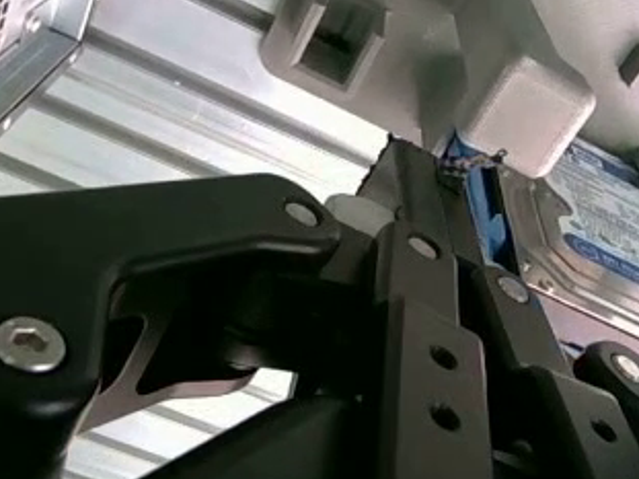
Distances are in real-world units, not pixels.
* **measured distance pixel (335, 284) to pixel (553, 225):** 0.17 meters
* **depth reading for pixel (218, 146):** 0.39 meters
* **camera range to pixel (335, 284):** 0.11 meters
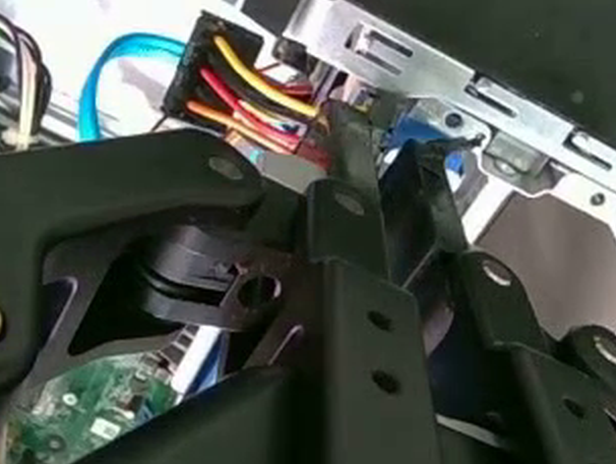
* **measured distance pixel (423, 167) to pixel (452, 267):** 0.03 meters
* **depth reading for pixel (423, 167):** 0.15 meters
* **camera range to pixel (452, 267):** 0.12 meters
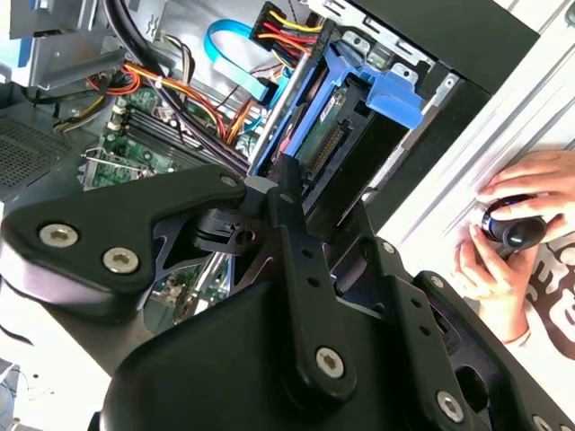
* **measured distance pixel (90, 350) to pixel (322, 162):** 0.10 meters
* **depth reading for pixel (251, 313):** 0.07 meters
* **camera range to pixel (367, 39):** 0.21 meters
